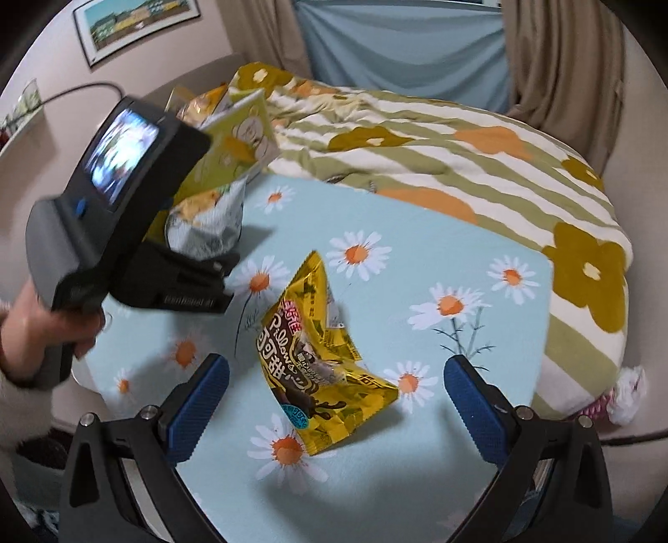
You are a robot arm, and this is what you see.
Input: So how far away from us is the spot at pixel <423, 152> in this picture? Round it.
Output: 0.59 metres
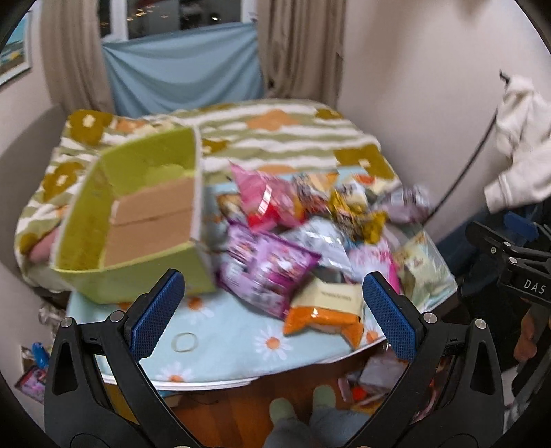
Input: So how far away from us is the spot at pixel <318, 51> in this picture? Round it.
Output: 1.17 metres
